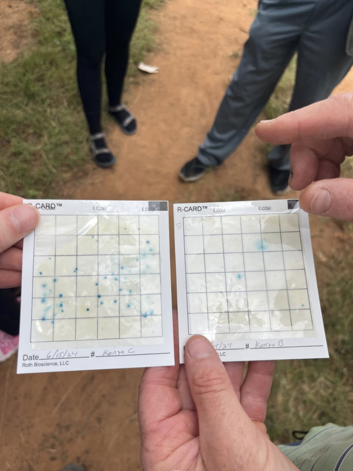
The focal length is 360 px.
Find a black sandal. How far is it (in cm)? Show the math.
Location: (101, 151)
Edge pixels: (95, 134), (107, 168)
Apparent size = √((107 - 95)² + (168 - 134)²) = 36 px
Real size ≈ 18.0 cm
Depth = focal length × real size / apparent size = 360 × 18.0 / 36 = 180.0 cm
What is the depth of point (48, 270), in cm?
107.5
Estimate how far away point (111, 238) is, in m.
1.116
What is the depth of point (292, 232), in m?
1.137
